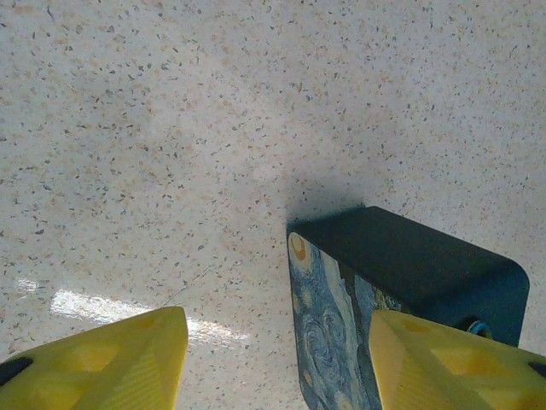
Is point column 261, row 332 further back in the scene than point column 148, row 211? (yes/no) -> yes
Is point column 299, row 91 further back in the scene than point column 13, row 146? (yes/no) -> yes
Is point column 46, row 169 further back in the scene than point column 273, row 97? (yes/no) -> no
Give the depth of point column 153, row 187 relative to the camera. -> It's roughly 20.1 centimetres from the lens.
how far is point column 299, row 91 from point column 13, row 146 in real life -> 16.6 centimetres
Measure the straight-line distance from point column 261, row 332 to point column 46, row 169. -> I get 18.8 centimetres.
